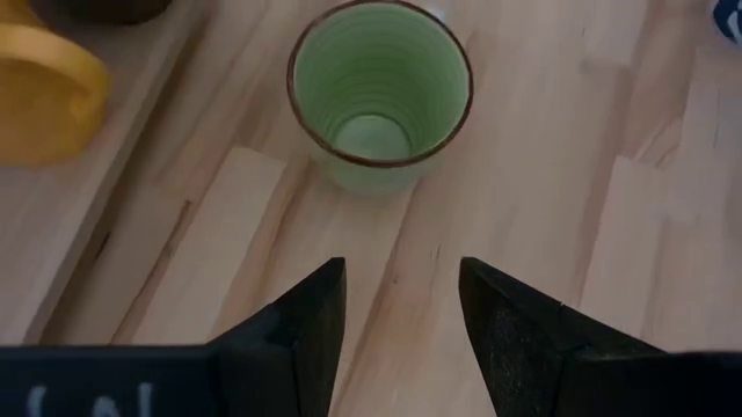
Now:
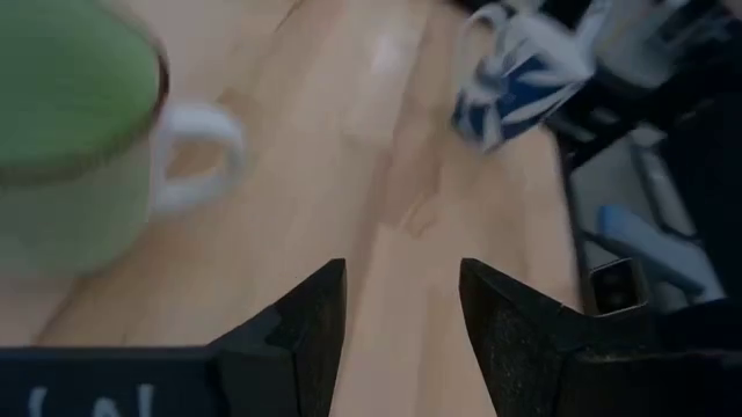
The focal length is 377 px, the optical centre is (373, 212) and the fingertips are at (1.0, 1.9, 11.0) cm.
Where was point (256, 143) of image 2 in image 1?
[492, 86]
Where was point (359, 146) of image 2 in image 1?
[597, 72]
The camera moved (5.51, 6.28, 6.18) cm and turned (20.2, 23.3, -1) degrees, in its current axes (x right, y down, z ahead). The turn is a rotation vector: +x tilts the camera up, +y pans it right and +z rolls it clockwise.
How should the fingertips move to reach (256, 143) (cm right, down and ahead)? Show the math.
Same point in image 1: (492, 86)
Lens distortion: small
With the camera's turn undone = (492, 86) rotated by (-20.2, -23.3, 1) degrees = (332, 228)
Parallax in y = 228 - 143 = 85 px
Pixels from centre = 228 - 212 = 16 px
Depth = (focal length * move down - pixels from centre * move ahead) / parallax = (377 * 6.28 - 16 * 6.18) / 85 = (2367.56 - 98.88) / 85 = 2268.68 / 85 = 26.7 cm
Right of the camera = (x - centre x) * depth / focal length = (256 - 373) * 26.7 / 377 = -8.3 cm
Down from the camera = (y - centre y) * depth / focal length = (143 - 212) * 26.7 / 377 = -4.9 cm
Offset = (right, down, depth) - fingertips = (-8.3, -4.9, 26.7) - (1.0, 1.9, 11.0) = (-9.3, -6.8, 15.7) cm
Would the fingertips close on that exact spot? no
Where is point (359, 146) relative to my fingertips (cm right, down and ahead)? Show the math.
Same point in image 1: (597, 72)
Lens distortion: small
With the camera's turn undone = (597, 72) rotated by (-20.2, -23.3, 1) degrees = (415, 223)
Parallax in y = 223 - 146 = 77 px
Pixels from centre = 223 - 212 = 11 px
Depth = (focal length * move down - pixels from centre * move ahead) / parallax = (377 * 6.28 - 11 * 6.18) / 77 = (2367.56 - 67.98) / 77 = 2299.58 / 77 = 29.9 cm
Right of the camera = (x - centre x) * depth / focal length = (359 - 373) * 29.9 / 377 = -1.1 cm
Down from the camera = (y - centre y) * depth / focal length = (146 - 212) * 29.9 / 377 = -5.2 cm
Offset = (right, down, depth) - fingertips = (-1.1, -5.2, 29.9) - (1.0, 1.9, 11.0) = (-2.1, -7.1, 18.9) cm
Would the fingertips close on that exact spot? no
